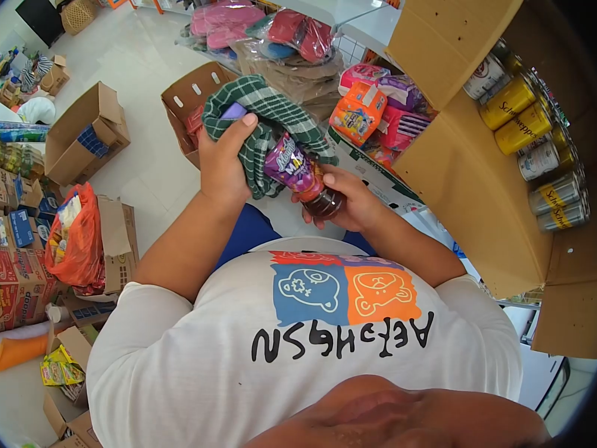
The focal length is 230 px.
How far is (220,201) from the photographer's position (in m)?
0.247

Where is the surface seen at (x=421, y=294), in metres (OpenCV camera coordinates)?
(0.137, 0.076, 0.217)

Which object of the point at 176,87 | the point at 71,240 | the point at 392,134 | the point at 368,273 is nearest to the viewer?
the point at 368,273

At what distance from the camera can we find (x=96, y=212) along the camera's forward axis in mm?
700

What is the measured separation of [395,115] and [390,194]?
202 millimetres

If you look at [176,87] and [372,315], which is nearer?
[372,315]

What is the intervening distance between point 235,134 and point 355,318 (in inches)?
8.19

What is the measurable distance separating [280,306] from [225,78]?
99.6 centimetres

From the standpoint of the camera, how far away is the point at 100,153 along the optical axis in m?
0.926

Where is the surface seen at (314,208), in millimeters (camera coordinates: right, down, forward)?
(22, -20, 304)

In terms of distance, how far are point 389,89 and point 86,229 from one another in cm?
112.9

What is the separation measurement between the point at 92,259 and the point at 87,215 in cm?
19.4

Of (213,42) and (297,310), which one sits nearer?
(297,310)

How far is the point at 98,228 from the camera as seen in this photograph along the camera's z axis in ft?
2.301

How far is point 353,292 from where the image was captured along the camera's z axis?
0.217 m

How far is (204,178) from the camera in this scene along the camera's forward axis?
242 millimetres

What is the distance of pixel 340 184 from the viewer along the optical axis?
0.282 meters

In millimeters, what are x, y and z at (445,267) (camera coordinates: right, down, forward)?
(253, 73, 328)

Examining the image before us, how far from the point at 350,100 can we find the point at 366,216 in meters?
0.227

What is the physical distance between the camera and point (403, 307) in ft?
0.655

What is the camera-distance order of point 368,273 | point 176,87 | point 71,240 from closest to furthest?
point 368,273 → point 71,240 → point 176,87

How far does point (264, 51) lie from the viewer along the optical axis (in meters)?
0.532
